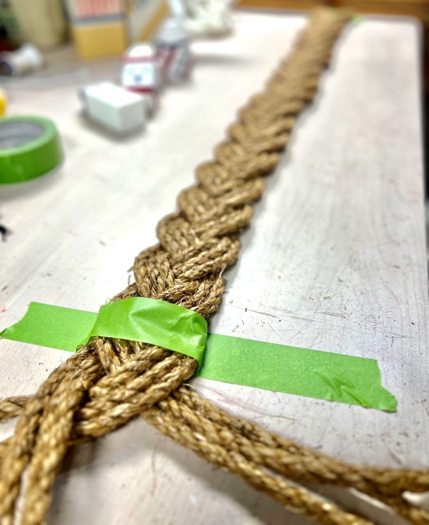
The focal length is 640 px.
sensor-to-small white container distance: 28 inches.
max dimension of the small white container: 3 inches.
